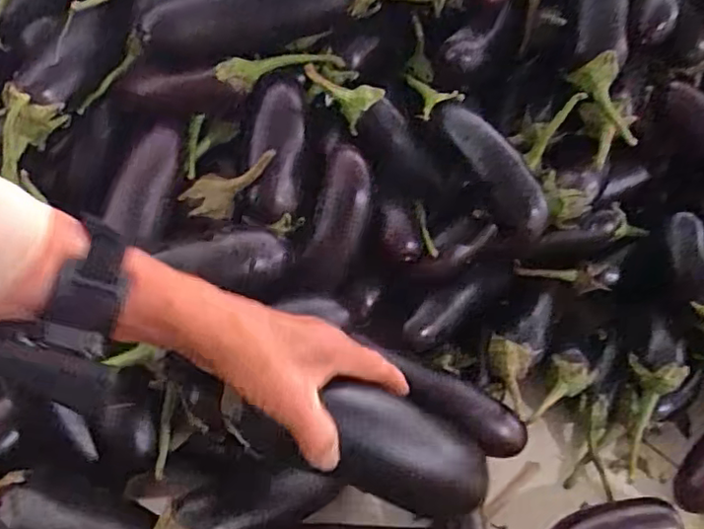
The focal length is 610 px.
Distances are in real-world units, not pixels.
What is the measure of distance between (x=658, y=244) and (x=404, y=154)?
27.3 cm

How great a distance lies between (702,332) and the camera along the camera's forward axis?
58.7 centimetres

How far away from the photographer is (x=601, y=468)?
1.984 feet

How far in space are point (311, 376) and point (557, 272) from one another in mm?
348

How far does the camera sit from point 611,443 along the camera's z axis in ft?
1.997

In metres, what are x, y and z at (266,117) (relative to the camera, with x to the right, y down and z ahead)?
(-0.079, -0.135, 0.560)

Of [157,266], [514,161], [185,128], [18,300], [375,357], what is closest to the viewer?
[18,300]

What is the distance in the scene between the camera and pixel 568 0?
596 millimetres

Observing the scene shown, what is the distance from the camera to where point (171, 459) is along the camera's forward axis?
0.516 m

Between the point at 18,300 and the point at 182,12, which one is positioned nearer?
the point at 18,300

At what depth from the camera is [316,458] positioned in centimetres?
37.0

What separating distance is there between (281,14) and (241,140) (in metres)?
0.120

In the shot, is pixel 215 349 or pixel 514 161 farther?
pixel 514 161

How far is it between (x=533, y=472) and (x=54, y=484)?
1.376 ft

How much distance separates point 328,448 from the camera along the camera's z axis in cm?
36.7

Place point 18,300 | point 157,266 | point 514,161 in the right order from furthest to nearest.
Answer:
1. point 514,161
2. point 157,266
3. point 18,300

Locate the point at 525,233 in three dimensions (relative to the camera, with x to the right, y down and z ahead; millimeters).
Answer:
(152, -27, 533)

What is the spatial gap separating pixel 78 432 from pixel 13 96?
285mm

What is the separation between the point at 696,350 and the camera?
23.59 inches

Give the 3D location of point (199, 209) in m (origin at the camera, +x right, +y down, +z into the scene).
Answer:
(-0.132, -0.048, 0.528)

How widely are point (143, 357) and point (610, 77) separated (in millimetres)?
480

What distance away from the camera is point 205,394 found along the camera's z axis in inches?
19.99
